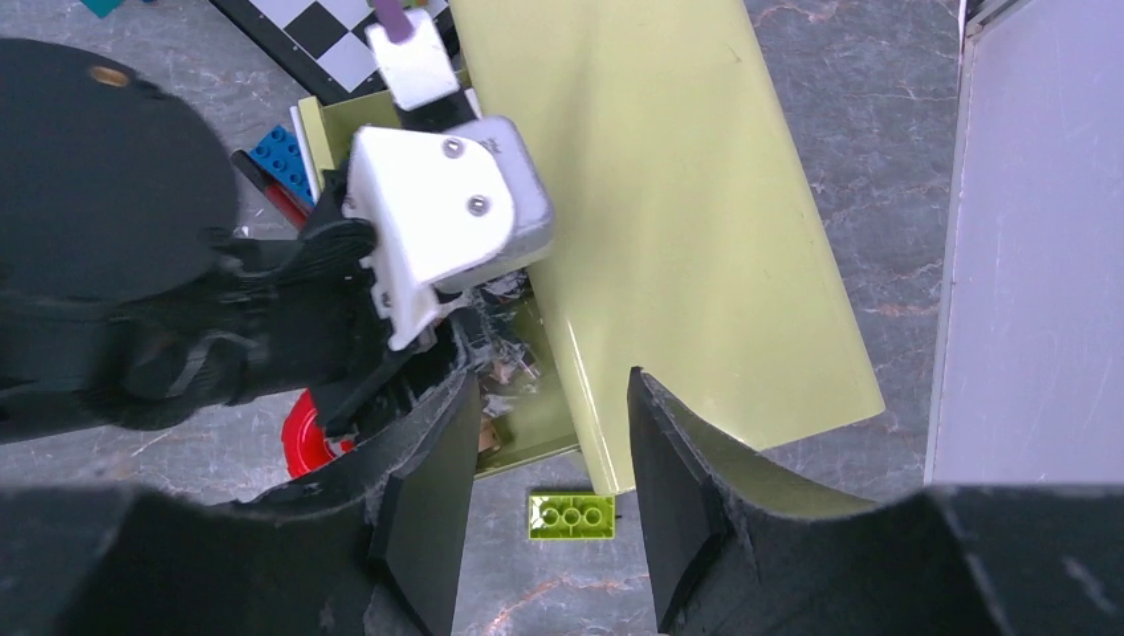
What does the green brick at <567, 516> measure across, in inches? 1.3in
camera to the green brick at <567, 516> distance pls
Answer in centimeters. 43.4cm
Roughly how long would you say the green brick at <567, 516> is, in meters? 0.064m
